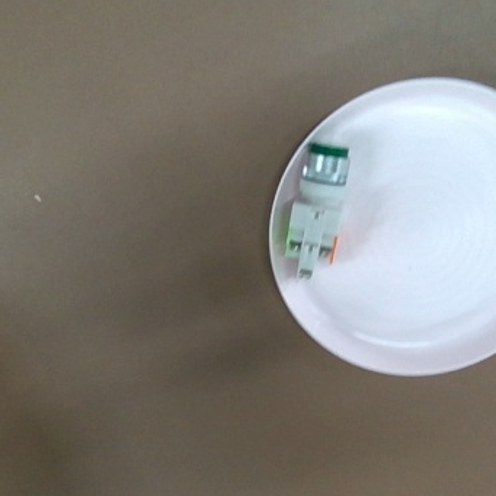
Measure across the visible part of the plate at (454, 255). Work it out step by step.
Physical size ≈ 18.6 cm
Edges: (423, 79), (423, 374)
Apparent size = 374 - 79 = 295 px
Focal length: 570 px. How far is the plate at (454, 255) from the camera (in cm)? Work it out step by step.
Depth = focal length · physical size / apparent size = 570 · 18.6 / 295 = 35.9 cm
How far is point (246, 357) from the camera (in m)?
0.41
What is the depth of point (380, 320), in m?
0.38
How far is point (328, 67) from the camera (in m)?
0.33
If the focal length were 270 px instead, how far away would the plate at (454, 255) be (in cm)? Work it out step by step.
Depth = focal length · physical size / apparent size = 270 · 18.6 / 295 = 17.0 cm
